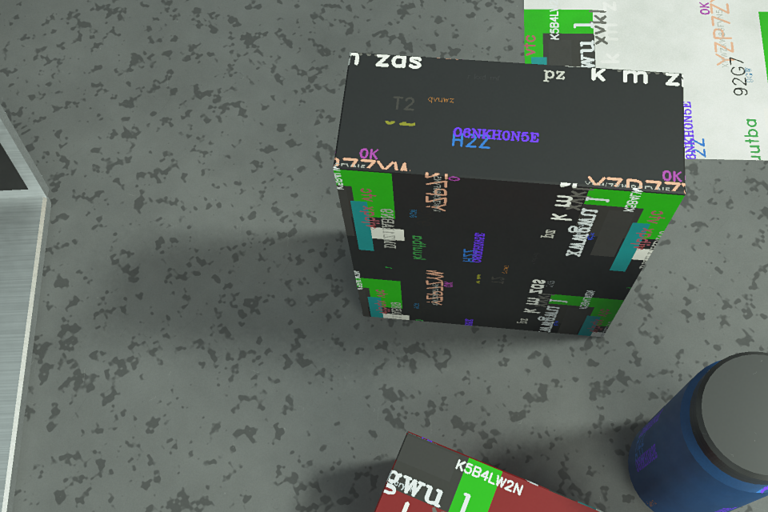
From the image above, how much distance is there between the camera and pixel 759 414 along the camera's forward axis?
40.9 cm

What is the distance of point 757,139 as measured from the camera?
0.629 metres

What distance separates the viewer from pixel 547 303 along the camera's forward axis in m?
0.534

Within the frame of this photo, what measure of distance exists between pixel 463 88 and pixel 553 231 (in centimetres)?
8.3

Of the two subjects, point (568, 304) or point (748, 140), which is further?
point (748, 140)

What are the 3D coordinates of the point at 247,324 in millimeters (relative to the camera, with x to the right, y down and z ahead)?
(-89, 45, 594)

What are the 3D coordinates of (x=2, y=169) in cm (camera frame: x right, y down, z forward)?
(-25.1, -5.7, 59.8)

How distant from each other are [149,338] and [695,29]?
1.461 feet

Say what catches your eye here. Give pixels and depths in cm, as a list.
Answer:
- box (505, 188): 40.6 cm

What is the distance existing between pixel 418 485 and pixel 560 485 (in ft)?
0.372

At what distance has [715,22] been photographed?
2.191 feet

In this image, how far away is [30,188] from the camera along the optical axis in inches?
24.28

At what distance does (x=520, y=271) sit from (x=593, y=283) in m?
0.041

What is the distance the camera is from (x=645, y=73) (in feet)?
1.365

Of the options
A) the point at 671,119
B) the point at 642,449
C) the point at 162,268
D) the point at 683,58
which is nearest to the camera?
the point at 671,119

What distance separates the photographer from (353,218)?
0.453 metres

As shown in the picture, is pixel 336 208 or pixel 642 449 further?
pixel 336 208

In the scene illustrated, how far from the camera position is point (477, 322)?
1.902ft
